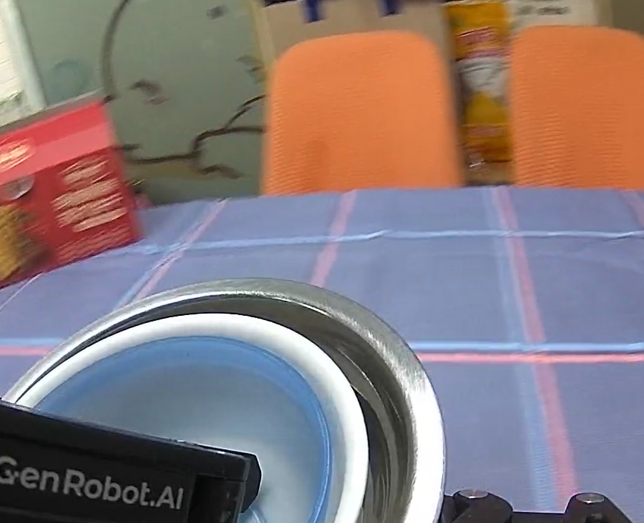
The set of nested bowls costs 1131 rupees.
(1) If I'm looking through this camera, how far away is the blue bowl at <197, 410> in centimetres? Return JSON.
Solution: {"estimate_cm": 14.5}
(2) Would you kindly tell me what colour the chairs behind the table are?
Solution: The chairs are orange.
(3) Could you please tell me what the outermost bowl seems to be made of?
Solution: It seems to be made of shiny metal, possibly stainless steel.
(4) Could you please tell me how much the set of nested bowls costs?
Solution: 1131 rupees
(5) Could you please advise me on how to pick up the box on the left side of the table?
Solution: Grip its sides gently, without crushing it.
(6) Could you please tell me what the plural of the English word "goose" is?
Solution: Geese
